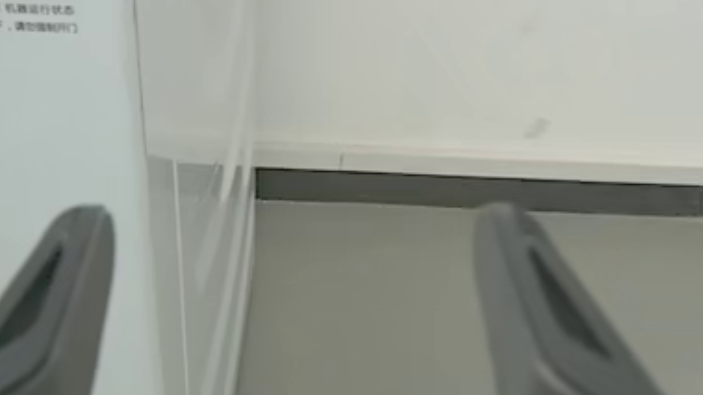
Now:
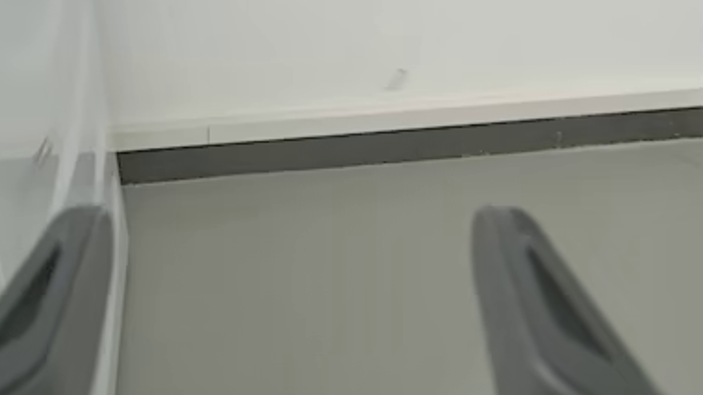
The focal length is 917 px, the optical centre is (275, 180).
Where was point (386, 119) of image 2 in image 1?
[520, 166]
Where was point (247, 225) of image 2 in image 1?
[370, 253]
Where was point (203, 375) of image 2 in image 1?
out of view
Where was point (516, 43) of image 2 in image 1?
[663, 106]
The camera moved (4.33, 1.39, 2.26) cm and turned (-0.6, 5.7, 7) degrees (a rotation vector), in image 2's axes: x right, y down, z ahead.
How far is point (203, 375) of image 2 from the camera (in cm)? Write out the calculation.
Same point in image 1: out of view, so can't triangulate
Depth: about 79.9 cm
